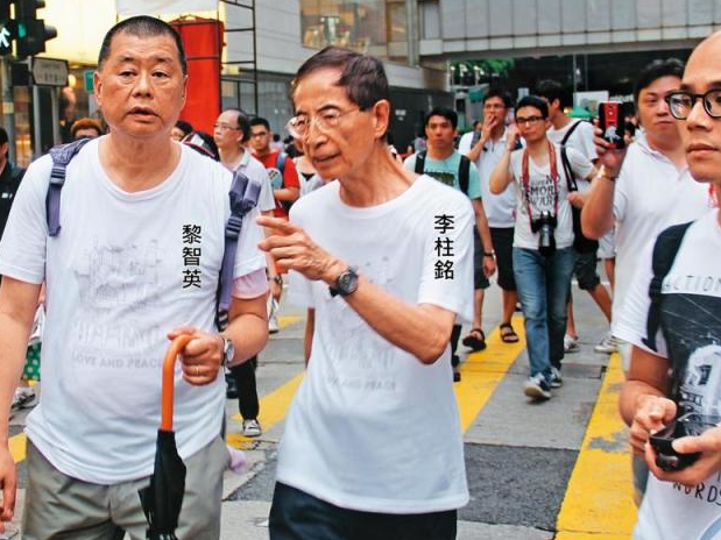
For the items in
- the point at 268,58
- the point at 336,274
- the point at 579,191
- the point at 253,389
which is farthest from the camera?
the point at 268,58

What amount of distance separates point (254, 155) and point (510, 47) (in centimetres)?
3487

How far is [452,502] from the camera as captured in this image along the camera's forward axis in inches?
113

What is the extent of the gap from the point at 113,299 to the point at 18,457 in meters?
4.28

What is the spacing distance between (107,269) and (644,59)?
7266 centimetres

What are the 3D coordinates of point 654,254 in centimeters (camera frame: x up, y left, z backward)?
(3, -59, -235)

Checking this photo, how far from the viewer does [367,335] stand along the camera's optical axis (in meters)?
2.88

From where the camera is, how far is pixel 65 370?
2849 mm

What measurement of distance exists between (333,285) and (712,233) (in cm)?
84

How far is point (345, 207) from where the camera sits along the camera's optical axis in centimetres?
299

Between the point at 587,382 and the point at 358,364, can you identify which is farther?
the point at 587,382

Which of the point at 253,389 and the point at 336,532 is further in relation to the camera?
the point at 253,389

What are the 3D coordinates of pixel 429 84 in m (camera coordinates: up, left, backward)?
(7.89, -2.91, -49.25)

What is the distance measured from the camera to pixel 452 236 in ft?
9.48

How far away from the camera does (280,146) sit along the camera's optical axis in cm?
2342

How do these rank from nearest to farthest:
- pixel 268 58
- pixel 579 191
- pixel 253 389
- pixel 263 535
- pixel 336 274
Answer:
1. pixel 336 274
2. pixel 263 535
3. pixel 253 389
4. pixel 579 191
5. pixel 268 58

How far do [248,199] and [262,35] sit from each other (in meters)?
29.7

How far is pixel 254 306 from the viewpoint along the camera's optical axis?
3.05 m

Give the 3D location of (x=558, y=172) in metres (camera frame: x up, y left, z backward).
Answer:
(0.66, -1.35, -7.92)

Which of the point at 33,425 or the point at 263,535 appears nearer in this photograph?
the point at 33,425

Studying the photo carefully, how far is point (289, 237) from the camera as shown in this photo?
2.60 metres

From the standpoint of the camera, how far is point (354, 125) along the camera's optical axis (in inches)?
115

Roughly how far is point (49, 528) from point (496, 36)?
43.8 metres
